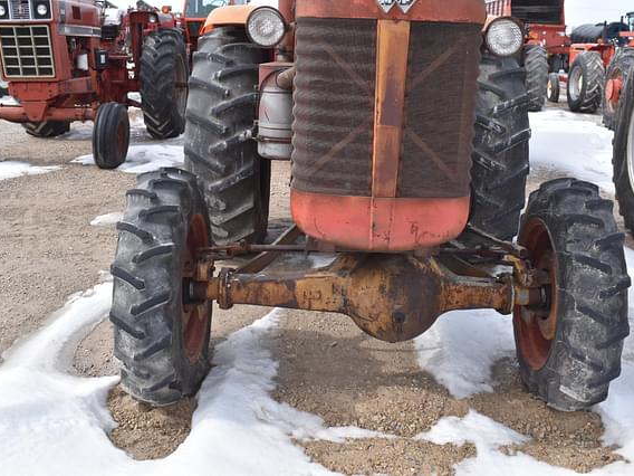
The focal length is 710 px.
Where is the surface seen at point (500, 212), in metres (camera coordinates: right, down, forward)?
(1.04, -0.14, 4.04)

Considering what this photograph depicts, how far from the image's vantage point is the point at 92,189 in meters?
7.16

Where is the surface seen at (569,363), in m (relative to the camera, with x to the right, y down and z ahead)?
(0.98, 0.49, 2.77)

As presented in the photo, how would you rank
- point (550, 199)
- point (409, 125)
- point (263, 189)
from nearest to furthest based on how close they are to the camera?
1. point (409, 125)
2. point (550, 199)
3. point (263, 189)

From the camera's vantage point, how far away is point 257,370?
328 cm

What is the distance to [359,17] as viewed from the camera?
227 cm

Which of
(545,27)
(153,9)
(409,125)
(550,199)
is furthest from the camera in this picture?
(545,27)

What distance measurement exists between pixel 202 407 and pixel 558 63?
57.5 ft

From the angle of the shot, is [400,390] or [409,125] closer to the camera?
[409,125]

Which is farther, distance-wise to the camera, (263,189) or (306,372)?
(263,189)

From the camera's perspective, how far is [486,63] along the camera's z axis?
3.87m

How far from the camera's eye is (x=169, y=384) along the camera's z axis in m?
2.78

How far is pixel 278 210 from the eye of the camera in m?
6.20

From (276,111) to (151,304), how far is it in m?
1.23

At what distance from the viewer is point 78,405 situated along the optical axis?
2.88m

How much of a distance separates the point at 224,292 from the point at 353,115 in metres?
0.97

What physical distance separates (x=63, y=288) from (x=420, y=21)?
3.02 meters

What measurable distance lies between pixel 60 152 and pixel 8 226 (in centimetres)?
379

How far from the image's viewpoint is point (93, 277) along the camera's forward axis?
4.58 m

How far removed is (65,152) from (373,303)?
7.57 meters

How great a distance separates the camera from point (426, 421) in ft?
9.46

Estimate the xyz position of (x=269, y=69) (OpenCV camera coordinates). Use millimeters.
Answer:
(-229, -810, 3435)

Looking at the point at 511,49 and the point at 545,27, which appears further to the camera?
the point at 545,27
